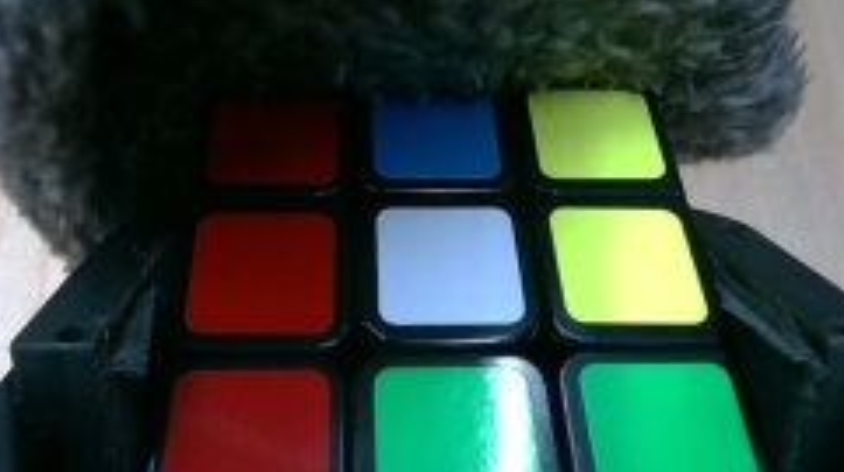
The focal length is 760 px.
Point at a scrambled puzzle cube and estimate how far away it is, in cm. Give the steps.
Position in the image: (446, 323)
Opposite edges: (155, 368), (730, 368)
Apparent size = 730 - 155 = 575 px
Actual size ≈ 6.0 cm
Depth = focal length · actual size / apparent size = 760 · 6.0 / 575 = 7.9 cm
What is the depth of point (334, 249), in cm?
8.7
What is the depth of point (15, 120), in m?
0.086
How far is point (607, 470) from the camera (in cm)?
7.3
